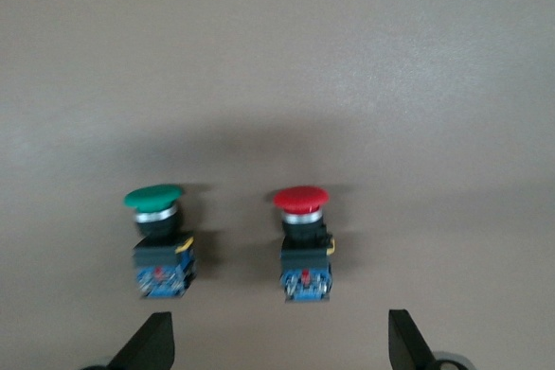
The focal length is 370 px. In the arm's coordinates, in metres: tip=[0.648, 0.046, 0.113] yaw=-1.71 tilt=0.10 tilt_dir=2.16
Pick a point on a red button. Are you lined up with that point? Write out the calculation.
Red button: at (305, 240)
Where the gripper would land: (298, 245)
Offset right in the image ~ 0.006 m
Offset up in the image ~ 0.003 m
Image right, in the arm's axes = (cos(yaw), sin(yaw)) = (cos(-1.71), sin(-1.71)) = (-0.139, -0.990)
Image up, in the arm's axes = (-sin(yaw), cos(yaw)) = (0.990, -0.139)
Move = offset right * image right + offset up * image up = 0.006 * (-0.139, -0.990) + 0.003 * (0.990, -0.139) = (0.002, -0.006) m
Target = tip + move = (0.648, 0.046) + (0.002, -0.006) = (0.650, 0.040) m
Distance to move = sqrt(0.002**2 + (-0.006)**2) = 0.006 m
Lined up (within 0.02 m)? 0.006 < 0.02, so yes
